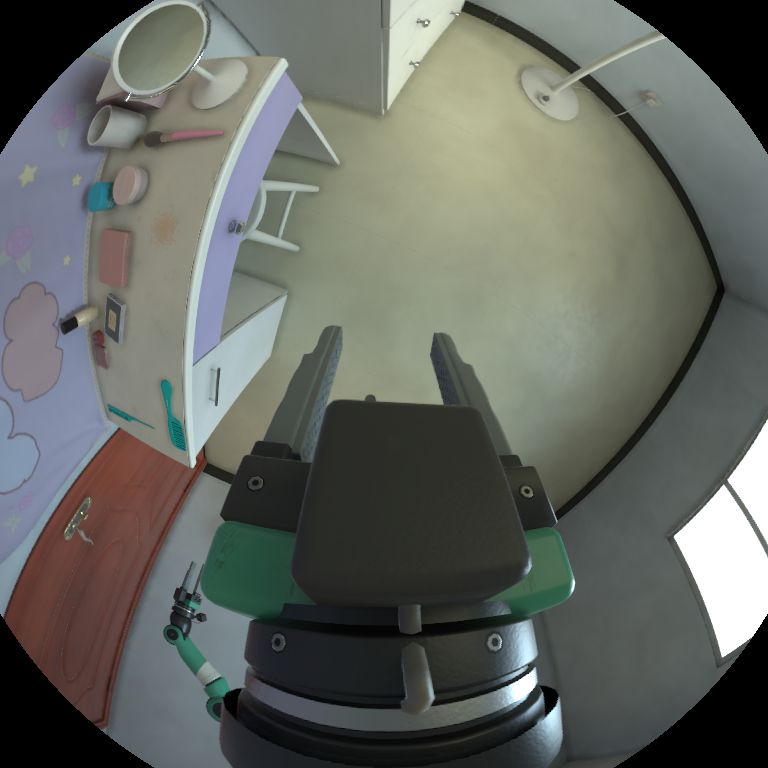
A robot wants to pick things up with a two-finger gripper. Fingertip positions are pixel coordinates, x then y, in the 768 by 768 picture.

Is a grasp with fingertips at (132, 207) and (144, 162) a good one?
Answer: Yes

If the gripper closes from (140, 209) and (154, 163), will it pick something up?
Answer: No

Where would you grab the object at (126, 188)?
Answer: [[129, 208], [141, 161]]

